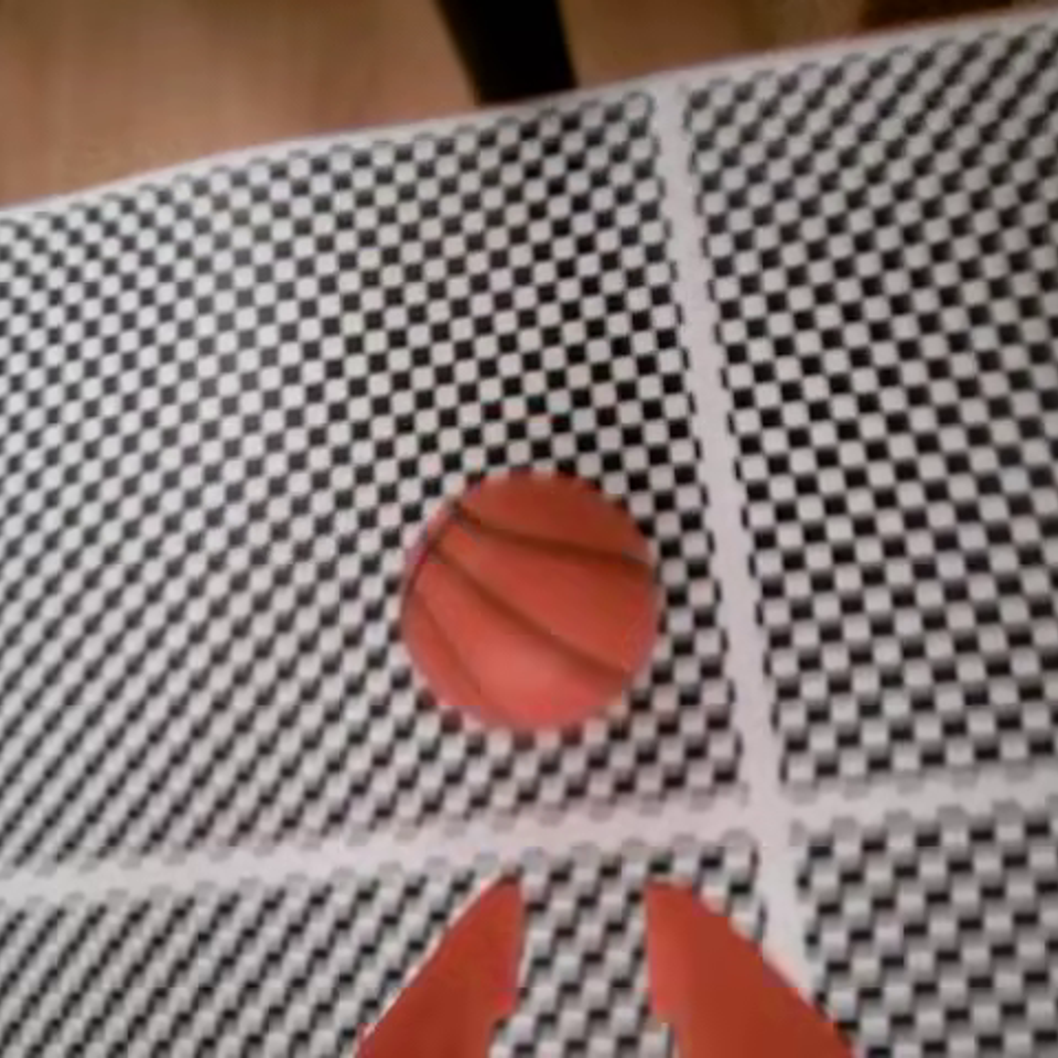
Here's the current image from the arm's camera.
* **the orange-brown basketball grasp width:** 5.4 cm
